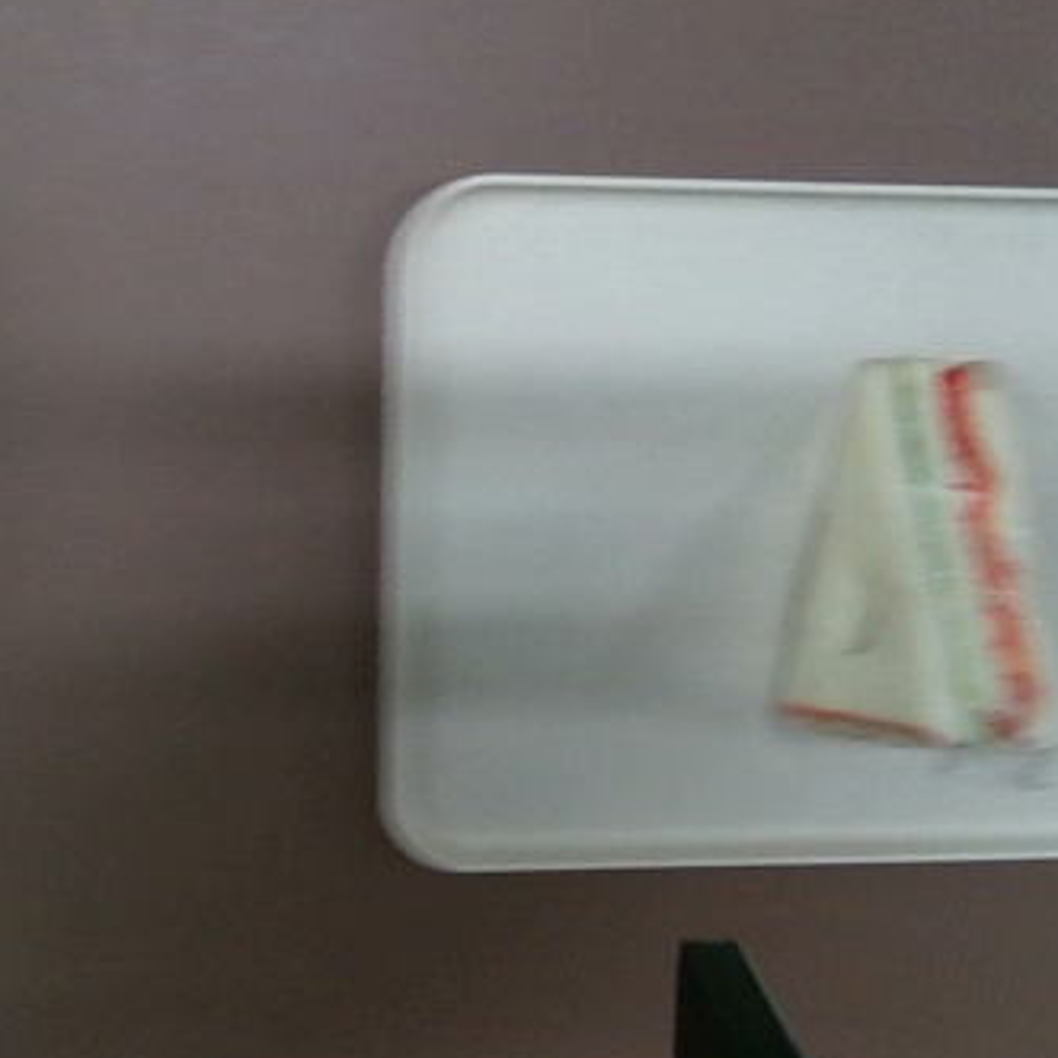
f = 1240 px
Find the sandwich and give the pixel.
<918, 560>
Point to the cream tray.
<567, 484>
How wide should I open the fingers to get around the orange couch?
Orange couch not visible
